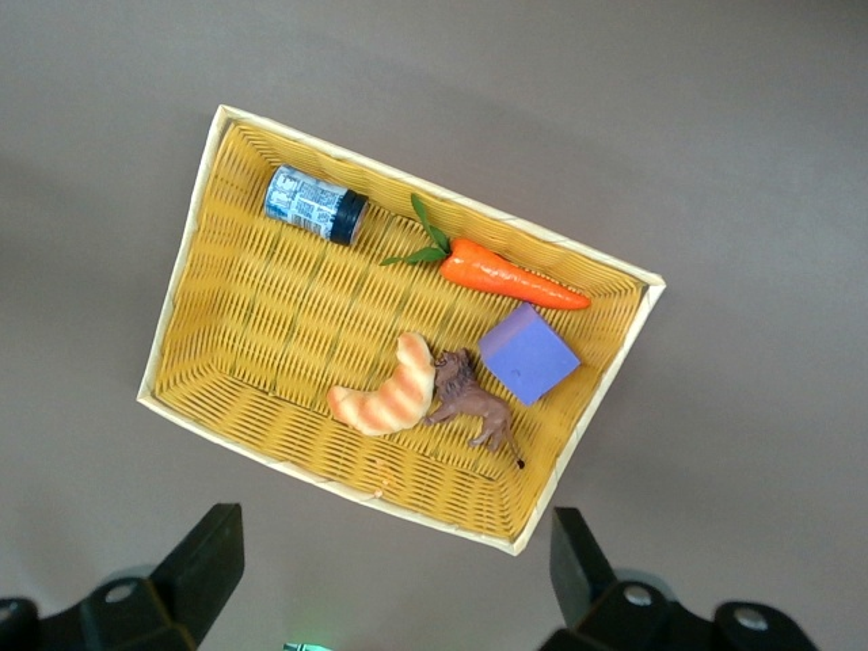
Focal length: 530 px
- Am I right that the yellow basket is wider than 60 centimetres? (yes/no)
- no
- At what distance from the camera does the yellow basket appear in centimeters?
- It's roughly 51.5 centimetres from the lens.
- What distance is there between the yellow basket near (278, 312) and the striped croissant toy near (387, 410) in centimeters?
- Straight line: 14.4 centimetres.
